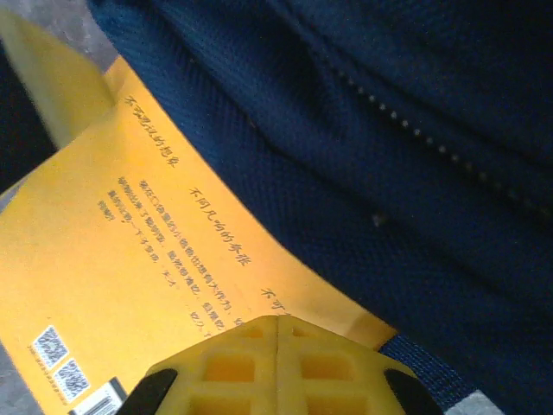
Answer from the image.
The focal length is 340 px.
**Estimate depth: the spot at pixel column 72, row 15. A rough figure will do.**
Roughly 15 cm from the viewpoint.

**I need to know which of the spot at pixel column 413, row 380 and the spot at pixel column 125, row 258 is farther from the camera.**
That's the spot at pixel column 125, row 258.

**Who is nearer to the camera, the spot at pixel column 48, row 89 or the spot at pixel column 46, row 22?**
The spot at pixel column 48, row 89 is closer to the camera.

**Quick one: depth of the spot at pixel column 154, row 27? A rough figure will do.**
10 cm.

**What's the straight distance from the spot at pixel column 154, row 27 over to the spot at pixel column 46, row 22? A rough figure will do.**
It's about 9 cm.

